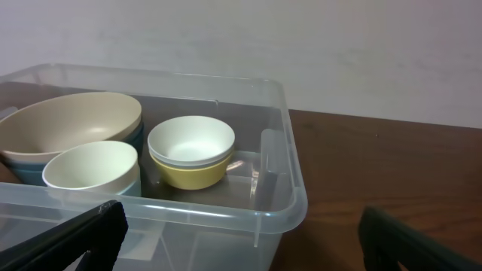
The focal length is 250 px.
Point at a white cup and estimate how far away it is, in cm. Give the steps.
Position in the image: (96, 168)
Endpoints: (49, 161), (138, 169)
Apparent size = sqrt((138 - 49)^2 + (169 - 161)^2) = 89 px
True size: about 8.0 cm
Distance from the camera = focal length * true size / apparent size = 250 * 8.0 / 89 = 22.5 cm
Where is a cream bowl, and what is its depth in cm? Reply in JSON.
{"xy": [191, 140], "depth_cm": 37.9}
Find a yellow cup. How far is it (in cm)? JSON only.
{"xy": [193, 179], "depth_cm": 31.6}
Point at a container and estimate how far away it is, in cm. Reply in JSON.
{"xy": [213, 228], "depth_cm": 14.9}
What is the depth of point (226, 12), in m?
0.506
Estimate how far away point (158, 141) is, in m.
0.350
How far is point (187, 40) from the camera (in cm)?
54.7
